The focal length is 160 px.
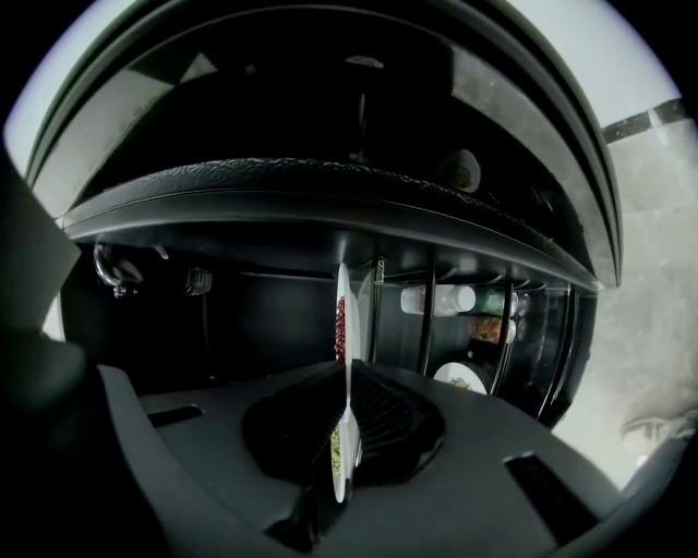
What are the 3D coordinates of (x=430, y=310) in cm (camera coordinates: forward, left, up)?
(15.2, -7.9, -3.0)

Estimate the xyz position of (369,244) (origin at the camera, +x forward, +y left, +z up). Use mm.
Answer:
(100, -12, 22)

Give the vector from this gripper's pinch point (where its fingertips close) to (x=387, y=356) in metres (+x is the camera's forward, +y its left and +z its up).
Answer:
(0.268, -0.097, -0.134)

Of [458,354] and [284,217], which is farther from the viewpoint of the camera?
[458,354]

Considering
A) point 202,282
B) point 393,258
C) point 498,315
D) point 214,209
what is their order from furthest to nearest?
point 498,315 > point 202,282 > point 393,258 > point 214,209

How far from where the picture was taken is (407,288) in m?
0.364

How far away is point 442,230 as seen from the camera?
7.1cm

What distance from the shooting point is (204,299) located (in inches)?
12.23

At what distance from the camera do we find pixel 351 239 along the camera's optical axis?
81 millimetres

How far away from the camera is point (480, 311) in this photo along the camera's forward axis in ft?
1.165

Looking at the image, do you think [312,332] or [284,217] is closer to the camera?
[284,217]

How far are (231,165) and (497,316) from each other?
49.4cm

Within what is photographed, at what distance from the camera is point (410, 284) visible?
0.354 metres

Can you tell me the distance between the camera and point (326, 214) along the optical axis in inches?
2.51

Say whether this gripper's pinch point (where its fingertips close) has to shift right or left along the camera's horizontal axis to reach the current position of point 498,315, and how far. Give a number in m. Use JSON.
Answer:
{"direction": "right", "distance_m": 0.355}

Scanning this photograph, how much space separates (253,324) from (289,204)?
0.366 metres

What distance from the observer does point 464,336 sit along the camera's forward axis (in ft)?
1.310

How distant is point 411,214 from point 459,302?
21.3 centimetres

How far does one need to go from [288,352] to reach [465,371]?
14.02 inches

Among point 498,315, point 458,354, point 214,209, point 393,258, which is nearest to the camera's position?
point 214,209

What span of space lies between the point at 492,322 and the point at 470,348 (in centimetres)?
13.7

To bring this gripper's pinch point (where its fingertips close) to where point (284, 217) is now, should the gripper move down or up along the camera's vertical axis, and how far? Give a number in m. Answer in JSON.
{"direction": "up", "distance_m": 0.079}

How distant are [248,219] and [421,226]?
3.00 inches

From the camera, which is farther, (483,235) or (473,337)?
(473,337)

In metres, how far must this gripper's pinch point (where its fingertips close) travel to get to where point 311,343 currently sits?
0.277

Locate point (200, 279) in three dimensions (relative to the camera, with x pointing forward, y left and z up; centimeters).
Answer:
(22.5, 25.8, 0.1)

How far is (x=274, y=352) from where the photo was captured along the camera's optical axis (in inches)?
13.52
